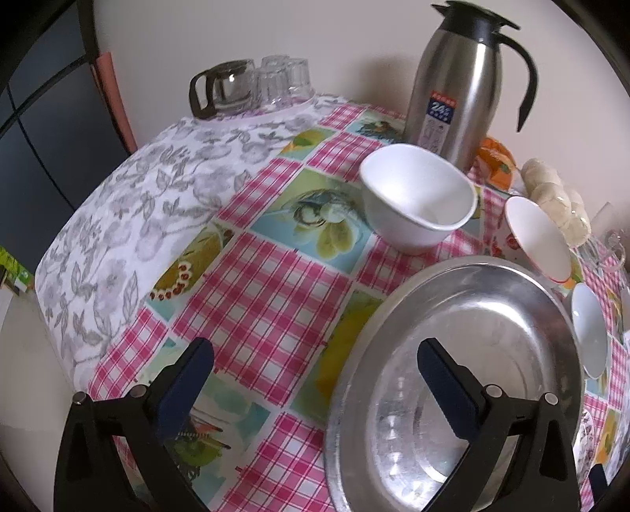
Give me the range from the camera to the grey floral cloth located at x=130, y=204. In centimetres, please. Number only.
27.7
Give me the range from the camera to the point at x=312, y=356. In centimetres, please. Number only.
18.2
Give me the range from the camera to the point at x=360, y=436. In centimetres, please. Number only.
12.3
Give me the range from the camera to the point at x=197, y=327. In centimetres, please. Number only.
19.1
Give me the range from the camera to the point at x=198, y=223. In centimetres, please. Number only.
25.2
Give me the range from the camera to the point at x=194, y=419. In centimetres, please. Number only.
15.0
